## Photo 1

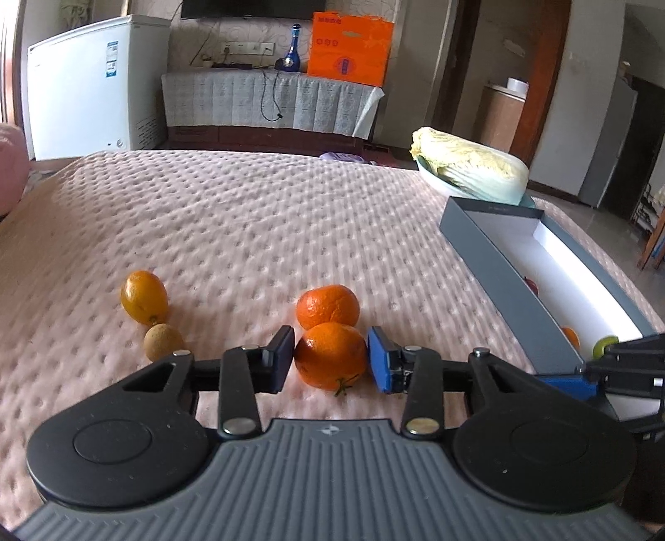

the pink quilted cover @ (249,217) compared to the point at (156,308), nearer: The point at (156,308)
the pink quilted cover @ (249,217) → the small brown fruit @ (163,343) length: 6.8 inches
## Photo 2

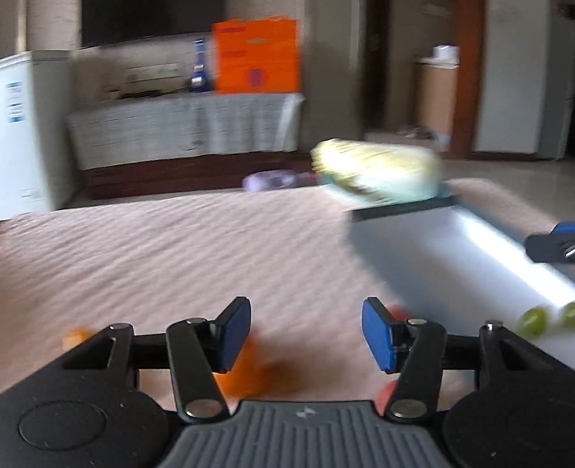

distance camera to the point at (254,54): 60.0 inches
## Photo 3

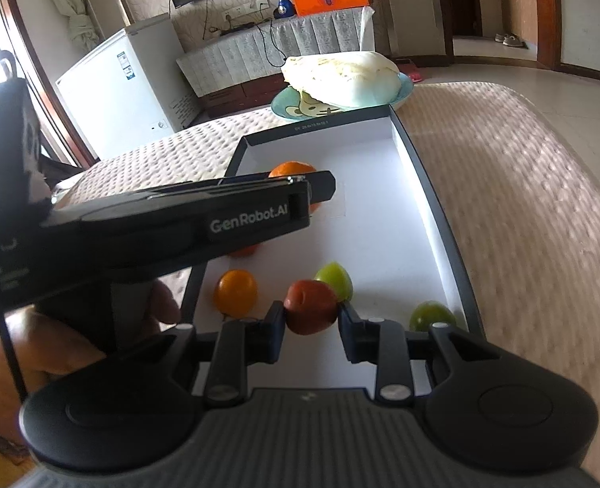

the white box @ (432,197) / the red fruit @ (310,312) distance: 4.7 inches
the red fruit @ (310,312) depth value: 5.1 inches
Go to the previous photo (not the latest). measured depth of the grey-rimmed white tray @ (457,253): 14.8 inches
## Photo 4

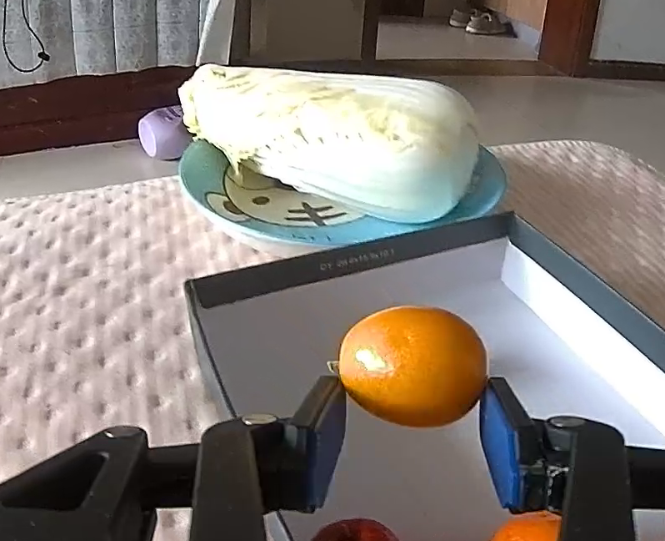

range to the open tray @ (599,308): 10.5 inches
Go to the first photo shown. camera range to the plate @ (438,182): 15.3 inches
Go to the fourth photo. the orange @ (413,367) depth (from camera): 5.4 inches
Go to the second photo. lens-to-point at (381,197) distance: 20.1 inches
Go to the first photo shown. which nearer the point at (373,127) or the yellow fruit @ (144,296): The yellow fruit @ (144,296)
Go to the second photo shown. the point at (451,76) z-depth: 104.2 inches
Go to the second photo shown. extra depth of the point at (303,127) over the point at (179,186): 14.2 inches
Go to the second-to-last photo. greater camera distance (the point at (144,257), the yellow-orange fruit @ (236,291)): The yellow-orange fruit @ (236,291)
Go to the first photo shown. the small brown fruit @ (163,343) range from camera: 6.1 inches
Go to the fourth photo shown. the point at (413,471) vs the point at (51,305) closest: The point at (413,471)
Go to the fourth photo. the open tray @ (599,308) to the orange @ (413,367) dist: 6.5 inches
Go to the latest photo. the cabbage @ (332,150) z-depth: 13.7 inches
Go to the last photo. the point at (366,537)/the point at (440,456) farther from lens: The point at (440,456)
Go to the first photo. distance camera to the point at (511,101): 96.0 inches
